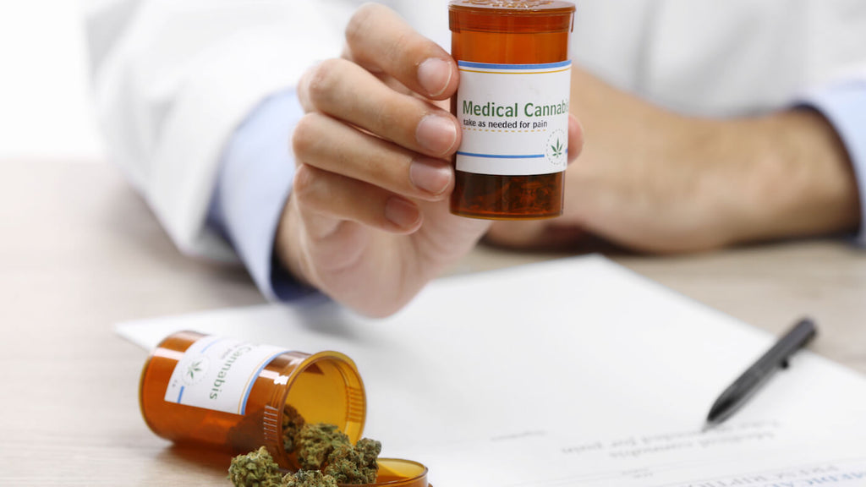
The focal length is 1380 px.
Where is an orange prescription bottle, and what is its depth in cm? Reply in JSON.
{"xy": [255, 398], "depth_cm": 46.2}
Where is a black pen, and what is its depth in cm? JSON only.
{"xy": [760, 372], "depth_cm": 54.6}
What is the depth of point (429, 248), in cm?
58.0
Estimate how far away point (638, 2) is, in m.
0.804
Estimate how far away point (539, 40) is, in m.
0.461
